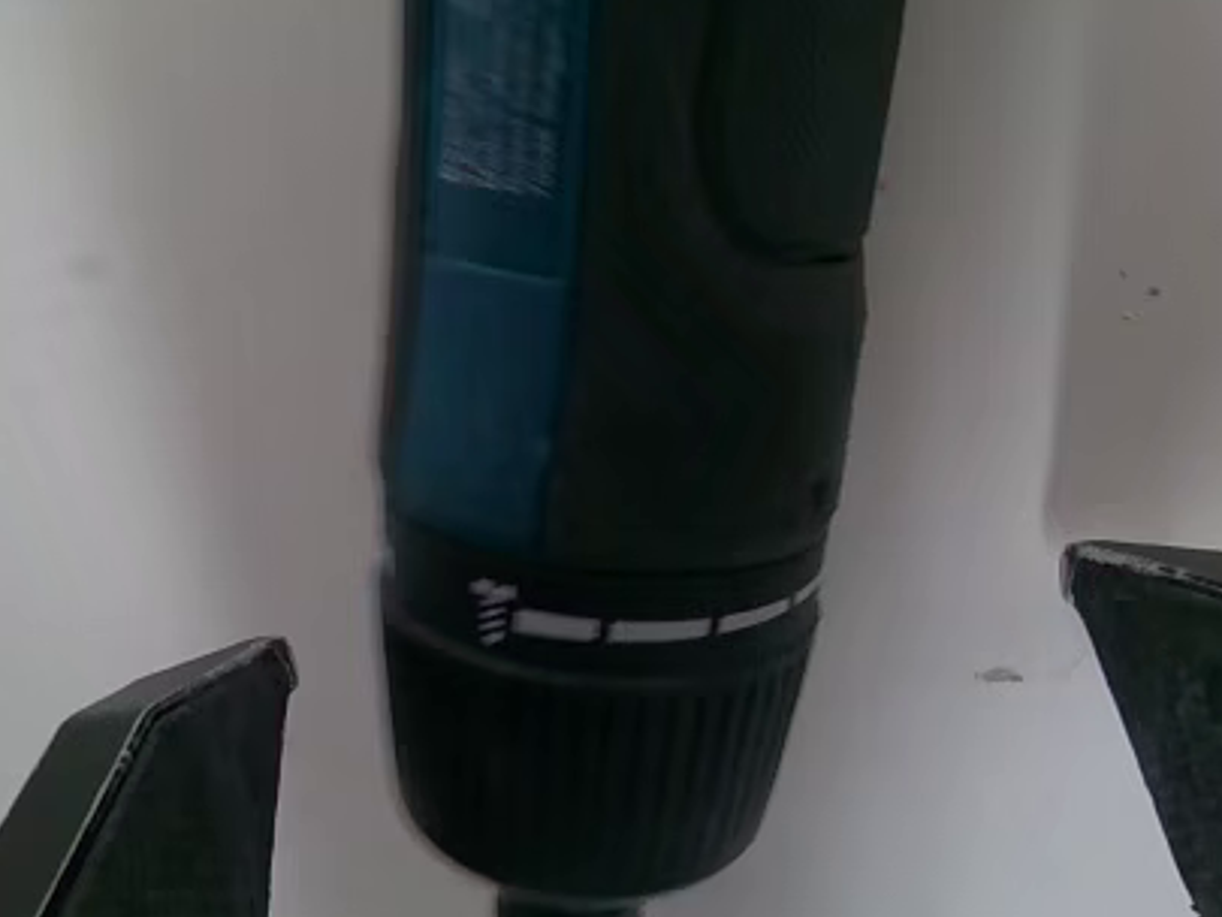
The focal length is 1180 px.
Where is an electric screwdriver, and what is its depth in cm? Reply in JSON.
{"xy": [638, 405], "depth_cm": 8.4}
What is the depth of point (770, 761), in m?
0.103
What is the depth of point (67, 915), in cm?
6.4
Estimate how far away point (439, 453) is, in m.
0.090
